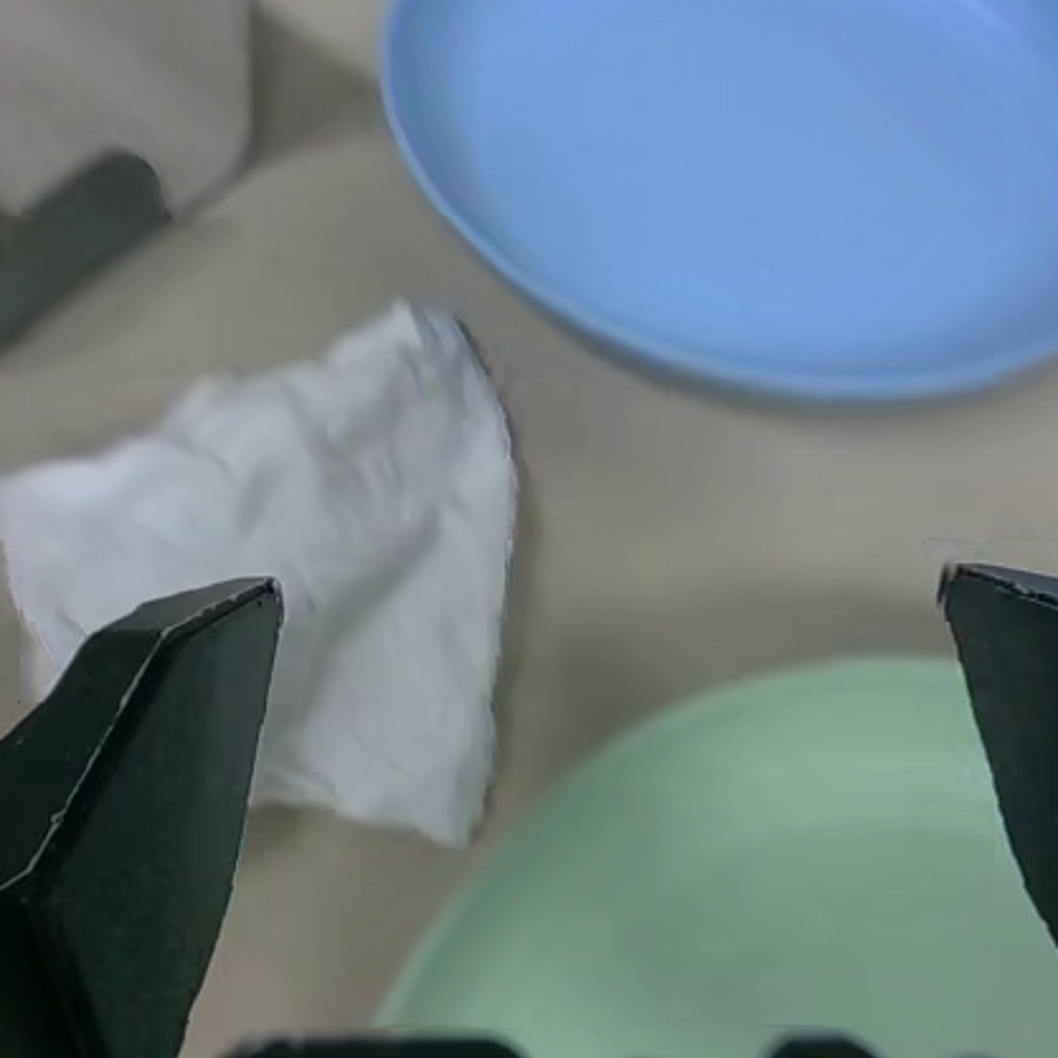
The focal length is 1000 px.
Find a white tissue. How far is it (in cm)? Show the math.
Location: (346, 475)
Edges: (0, 538), (503, 581)
Size in the image = √((503 - 0)² + (581 - 538)²) = 505 px
Physical size ≈ 9.0 cm
Depth = focal length × physical size / size in the image = 1000 × 9.0 / 505 = 17.8 cm
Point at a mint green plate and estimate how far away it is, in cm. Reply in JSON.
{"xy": [775, 861], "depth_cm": 16.2}
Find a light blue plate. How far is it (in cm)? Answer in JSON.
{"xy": [797, 143], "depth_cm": 24.7}
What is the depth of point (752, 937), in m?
0.157
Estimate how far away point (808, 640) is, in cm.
18.0
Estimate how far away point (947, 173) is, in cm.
24.2
